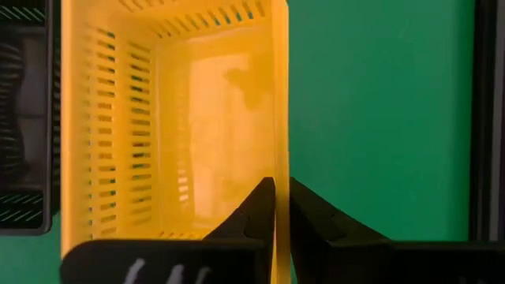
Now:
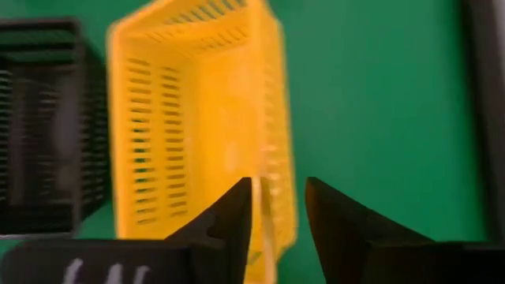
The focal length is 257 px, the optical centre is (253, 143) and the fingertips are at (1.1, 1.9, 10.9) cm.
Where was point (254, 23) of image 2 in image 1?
[272, 6]
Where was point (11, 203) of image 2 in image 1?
out of view
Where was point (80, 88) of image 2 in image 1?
[48, 58]
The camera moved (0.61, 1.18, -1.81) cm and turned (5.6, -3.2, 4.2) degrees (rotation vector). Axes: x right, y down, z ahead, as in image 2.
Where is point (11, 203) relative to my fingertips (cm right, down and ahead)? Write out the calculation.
Match in image 1: out of view, so can't triangulate
Depth by eye: about 21.9 cm
Right of the camera: about -21.0 cm
Down from the camera: about 5.2 cm
Offset = (right, down, depth) - fingertips = (-21.0, 5.2, 21.9) - (1.1, 1.9, 10.9) = (-22.1, 3.3, 11.0) cm
Would the fingertips close on that exact spot? no
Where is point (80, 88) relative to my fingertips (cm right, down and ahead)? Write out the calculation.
Match in image 1: (48, 58)
Lens distortion: small, but the point shifts too little to triangulate reliably
Depth by eye: about 18.2 cm
Right of the camera: about -12.5 cm
Down from the camera: about -3.9 cm
Offset = (right, down, depth) - fingertips = (-12.5, -3.9, 18.2) - (1.1, 1.9, 10.9) = (-13.6, -5.8, 7.3) cm
Would the fingertips close on that exact spot? no
